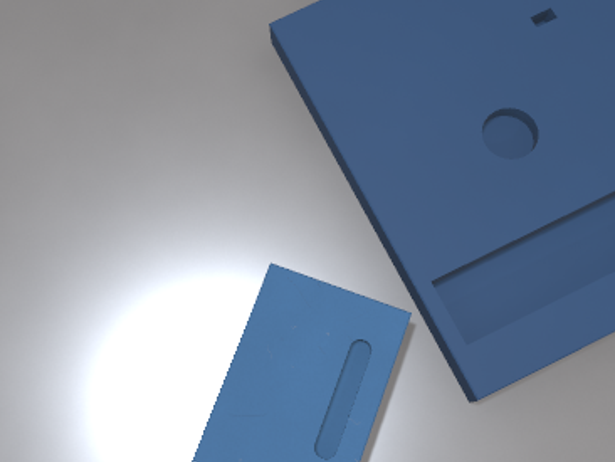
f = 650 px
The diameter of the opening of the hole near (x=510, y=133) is 0.019 m.
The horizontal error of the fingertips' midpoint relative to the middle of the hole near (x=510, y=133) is 0.150 m.
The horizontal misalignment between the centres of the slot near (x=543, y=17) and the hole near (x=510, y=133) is 0.046 m.
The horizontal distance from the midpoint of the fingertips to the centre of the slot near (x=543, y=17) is 0.195 m.
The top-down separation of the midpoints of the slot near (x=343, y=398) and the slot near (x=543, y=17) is 0.151 m.
